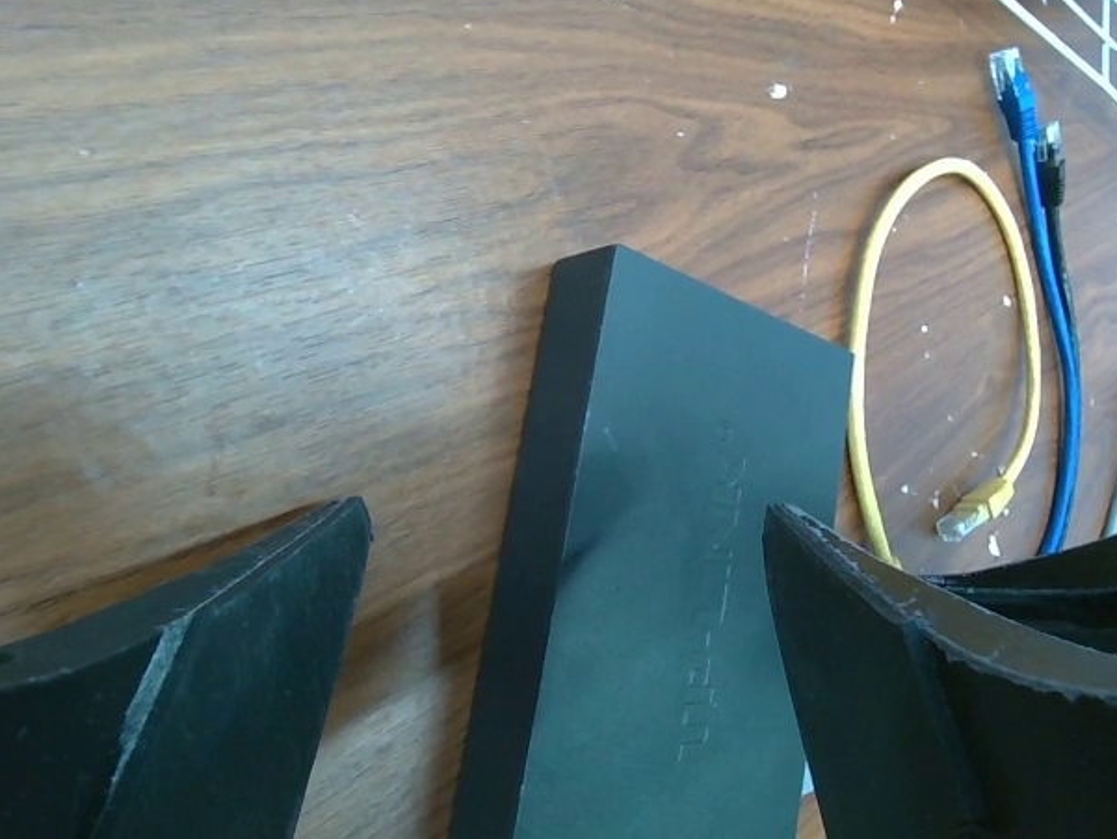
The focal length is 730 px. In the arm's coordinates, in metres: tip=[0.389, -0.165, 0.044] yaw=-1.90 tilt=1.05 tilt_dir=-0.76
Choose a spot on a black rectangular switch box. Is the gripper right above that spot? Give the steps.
Black rectangular switch box: at (634, 709)
Where the gripper would land: (487, 507)
Gap right in the image: about 0.027 m
Gap up in the image: about -0.047 m
Image right, in the arm's axes = (cos(yaw), sin(yaw)) = (cos(-1.90), sin(-1.90)) = (-0.323, -0.946)
Image up, in the arm's axes = (-sin(yaw), cos(yaw)) = (0.946, -0.323)
Move = gap right * image right + gap up * image up = 0.027 * (-0.323, -0.946) + (-0.047) * (0.946, -0.323) = (-0.053, -0.010) m
Target = tip + move = (0.389, -0.165) + (-0.053, -0.010) = (0.336, -0.175) m
Distance to move = sqrt((-0.053)^2 + (-0.010)^2) = 0.054 m
Lined up (within 0.02 m)? 0.054 >= 0.02, so no
